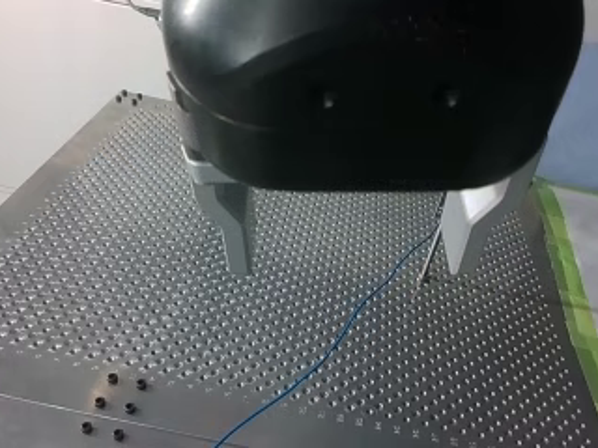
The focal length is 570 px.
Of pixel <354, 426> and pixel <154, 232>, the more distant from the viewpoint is pixel <154, 232>.
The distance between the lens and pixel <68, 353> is 60.0 cm.
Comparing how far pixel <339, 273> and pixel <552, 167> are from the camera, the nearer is pixel <339, 273>.
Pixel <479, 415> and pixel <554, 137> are 88.3 cm apart.
